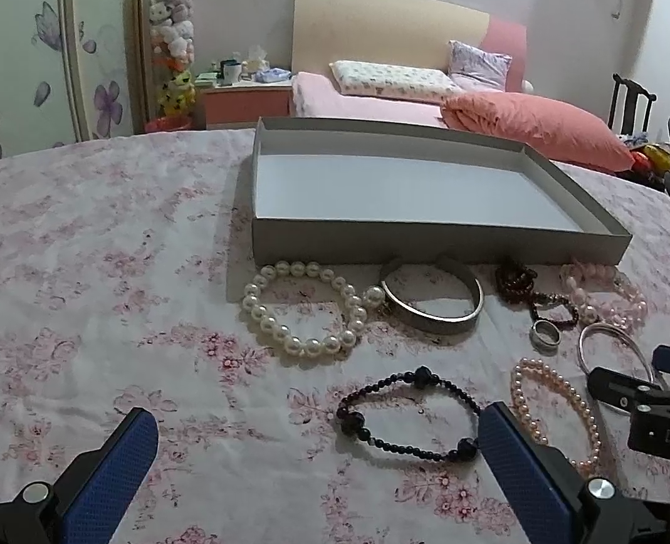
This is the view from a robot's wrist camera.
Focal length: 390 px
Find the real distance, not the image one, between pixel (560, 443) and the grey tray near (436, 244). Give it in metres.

Around 0.146 metres, point to point.

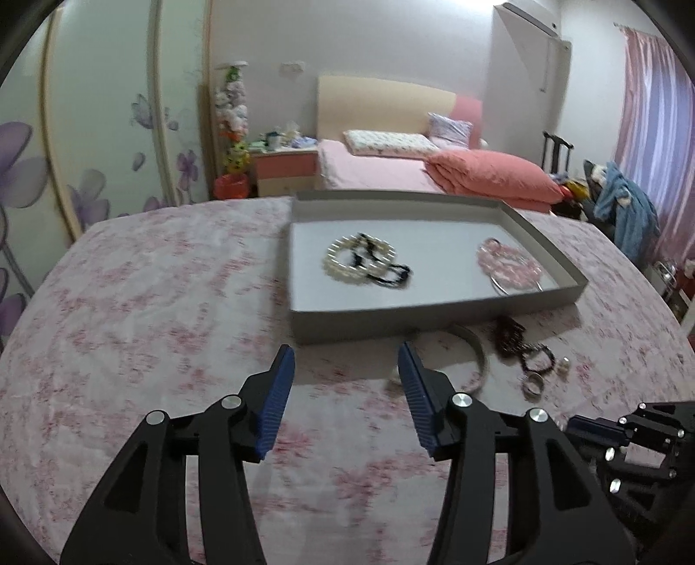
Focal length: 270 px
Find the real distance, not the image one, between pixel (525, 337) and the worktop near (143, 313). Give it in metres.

Around 0.354 metres, point to point.

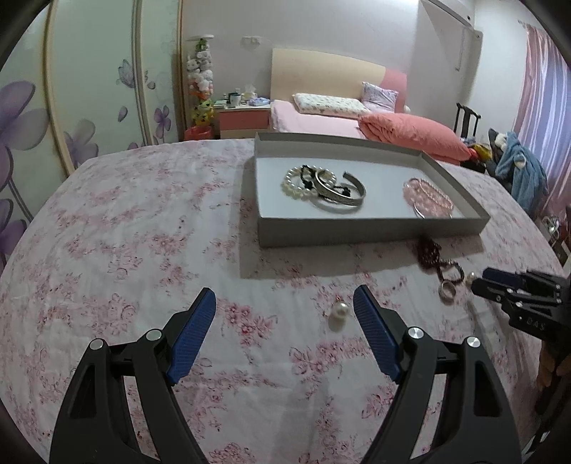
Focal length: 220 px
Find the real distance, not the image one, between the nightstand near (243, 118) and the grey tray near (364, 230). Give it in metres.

Around 1.873 metres, point to point.

